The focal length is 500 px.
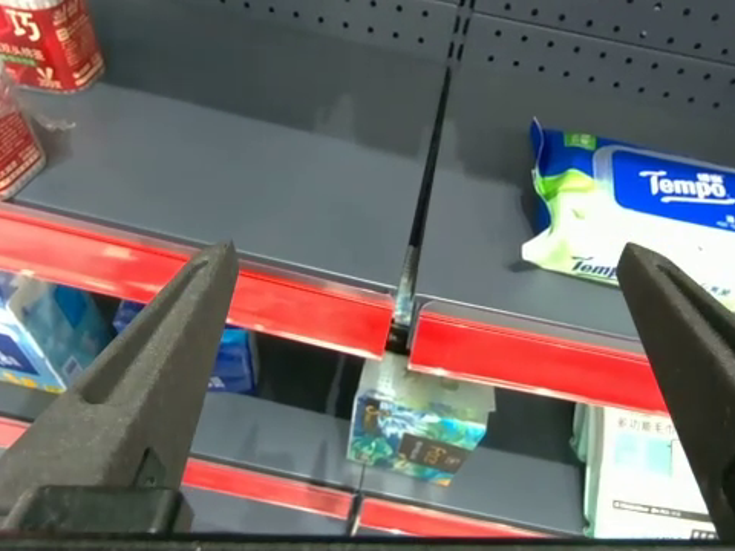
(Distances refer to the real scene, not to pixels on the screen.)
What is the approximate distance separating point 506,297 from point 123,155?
11.12 inches

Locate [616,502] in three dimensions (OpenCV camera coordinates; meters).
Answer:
(0.314, 0.287, 0.617)

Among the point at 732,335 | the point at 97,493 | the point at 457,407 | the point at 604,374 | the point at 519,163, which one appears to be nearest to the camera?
the point at 97,493

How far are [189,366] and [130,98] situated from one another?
0.38 metres

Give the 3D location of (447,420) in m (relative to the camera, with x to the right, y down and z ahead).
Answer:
(0.083, 0.149, 0.513)

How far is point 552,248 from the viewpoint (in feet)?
1.00

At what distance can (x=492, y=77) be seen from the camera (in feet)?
1.61

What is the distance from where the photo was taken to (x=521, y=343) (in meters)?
0.30

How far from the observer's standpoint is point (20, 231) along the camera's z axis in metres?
0.32

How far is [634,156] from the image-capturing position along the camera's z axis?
0.33 metres

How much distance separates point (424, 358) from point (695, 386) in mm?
221

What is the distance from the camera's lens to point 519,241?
346 mm

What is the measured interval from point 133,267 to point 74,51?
0.19 m

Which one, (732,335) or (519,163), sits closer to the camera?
(732,335)

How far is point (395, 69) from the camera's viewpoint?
0.48 meters

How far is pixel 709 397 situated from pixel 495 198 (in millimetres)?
300

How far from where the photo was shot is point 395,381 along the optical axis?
0.52 meters

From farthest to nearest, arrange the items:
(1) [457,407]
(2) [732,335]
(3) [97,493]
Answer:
1. (1) [457,407]
2. (2) [732,335]
3. (3) [97,493]

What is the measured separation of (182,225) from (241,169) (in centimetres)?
6.6

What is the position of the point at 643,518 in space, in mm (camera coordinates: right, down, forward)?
(346, 304, 610)

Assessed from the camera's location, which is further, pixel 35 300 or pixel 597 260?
pixel 35 300

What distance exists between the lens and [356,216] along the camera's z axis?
0.34 meters

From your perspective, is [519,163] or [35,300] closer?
[519,163]
